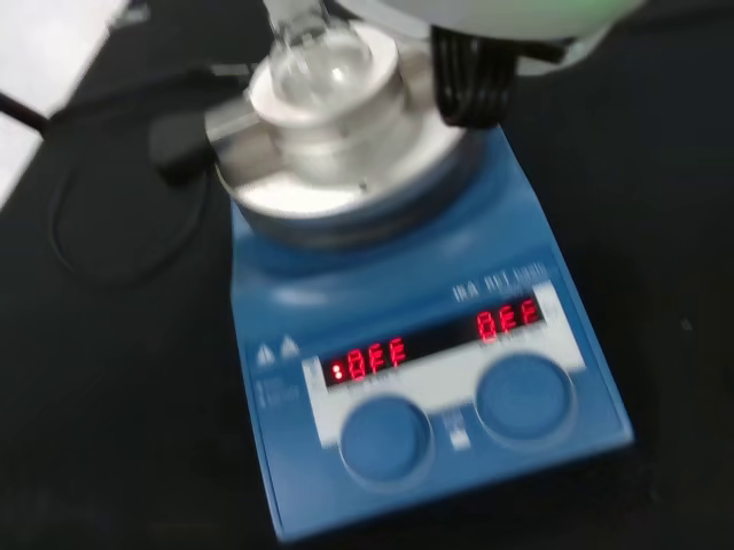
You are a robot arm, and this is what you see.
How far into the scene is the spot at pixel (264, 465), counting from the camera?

317 mm

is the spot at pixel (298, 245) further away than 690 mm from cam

No

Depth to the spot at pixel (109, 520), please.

365 mm

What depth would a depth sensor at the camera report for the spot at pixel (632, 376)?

328 mm

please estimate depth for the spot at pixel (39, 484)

393 mm

